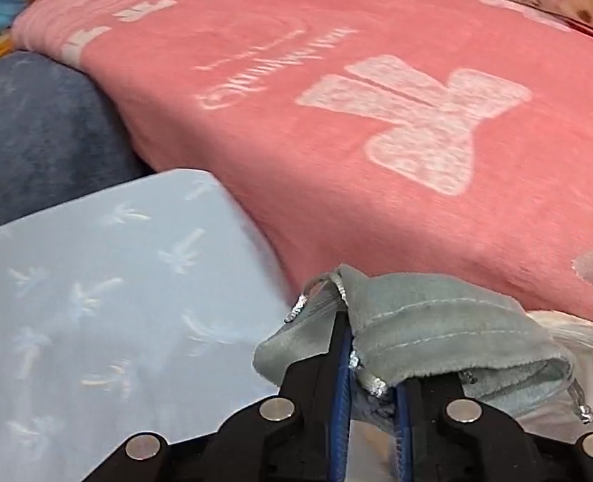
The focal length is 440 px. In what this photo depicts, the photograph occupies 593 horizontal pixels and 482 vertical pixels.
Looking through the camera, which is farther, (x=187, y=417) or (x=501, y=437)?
(x=187, y=417)

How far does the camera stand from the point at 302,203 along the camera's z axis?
1.447 feet

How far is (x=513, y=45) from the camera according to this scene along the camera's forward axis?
0.597m

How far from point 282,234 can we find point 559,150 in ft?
1.082

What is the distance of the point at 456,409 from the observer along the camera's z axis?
0.244 ft

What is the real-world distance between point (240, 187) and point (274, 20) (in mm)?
336

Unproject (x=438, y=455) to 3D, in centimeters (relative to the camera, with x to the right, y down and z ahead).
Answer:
(2.3, 3.8, 6.8)

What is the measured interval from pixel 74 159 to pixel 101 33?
0.218 meters

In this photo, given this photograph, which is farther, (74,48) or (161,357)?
(74,48)

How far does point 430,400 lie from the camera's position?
82 mm

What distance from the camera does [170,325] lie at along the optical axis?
34.7 centimetres

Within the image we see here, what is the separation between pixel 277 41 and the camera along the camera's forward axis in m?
0.594

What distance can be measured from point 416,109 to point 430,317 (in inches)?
16.42

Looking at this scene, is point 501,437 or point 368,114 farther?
point 368,114

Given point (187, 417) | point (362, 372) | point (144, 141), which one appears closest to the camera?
point (362, 372)

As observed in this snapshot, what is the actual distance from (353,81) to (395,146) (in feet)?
0.457

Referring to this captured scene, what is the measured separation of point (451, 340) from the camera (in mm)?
95

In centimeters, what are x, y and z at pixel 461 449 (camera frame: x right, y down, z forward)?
(2.8, 3.8, 6.9)

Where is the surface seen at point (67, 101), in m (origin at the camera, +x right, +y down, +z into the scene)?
(-0.394, -0.220, 0.642)

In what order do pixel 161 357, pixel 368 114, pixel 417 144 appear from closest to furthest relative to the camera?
1. pixel 161 357
2. pixel 417 144
3. pixel 368 114

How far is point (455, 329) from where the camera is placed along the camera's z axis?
0.097 m

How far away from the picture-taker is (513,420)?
69mm

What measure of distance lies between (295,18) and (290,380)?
2.246 feet
